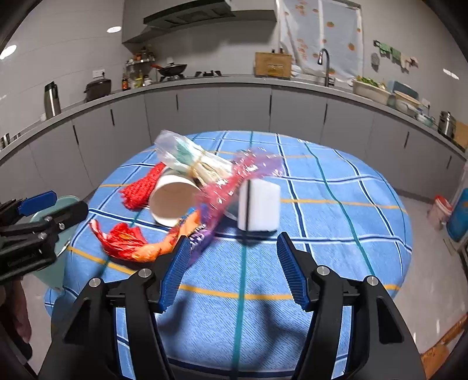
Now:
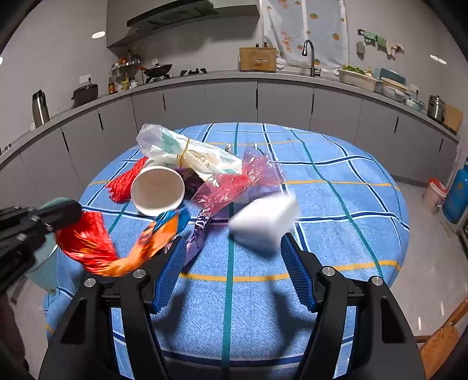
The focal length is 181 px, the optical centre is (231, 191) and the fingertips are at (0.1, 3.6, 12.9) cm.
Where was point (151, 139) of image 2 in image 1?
[167, 146]
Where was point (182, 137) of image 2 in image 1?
[197, 147]
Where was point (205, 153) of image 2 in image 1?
[218, 168]
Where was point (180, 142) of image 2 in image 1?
[194, 153]
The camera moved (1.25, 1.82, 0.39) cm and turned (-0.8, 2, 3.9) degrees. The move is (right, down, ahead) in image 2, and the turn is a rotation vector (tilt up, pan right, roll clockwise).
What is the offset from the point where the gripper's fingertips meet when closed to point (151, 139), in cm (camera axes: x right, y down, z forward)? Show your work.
Same point in image 1: (167, 146)
Lens distortion: too large to triangulate
Depth by eye ≈ 20.4 cm
Right of the camera ≈ -10.0 cm
Down from the camera ≈ -6.6 cm
Offset = (right, down, depth) − fingertips = (-10.0, -6.6, 20.4) − (0.1, 3.6, 12.9) = (-10.1, -10.2, 7.5) cm
Between the fingers? no
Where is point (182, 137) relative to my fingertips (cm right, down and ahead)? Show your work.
Same point in image 1: (197, 147)
Lens distortion: too large to triangulate
Depth by eye ≈ 22.6 cm
Right of the camera ≈ -6.6 cm
Down from the camera ≈ -7.2 cm
Offset = (right, down, depth) − fingertips = (-6.6, -7.2, 22.6) − (0.1, 3.6, 12.9) = (-6.7, -10.8, 9.7) cm
Between the fingers? no
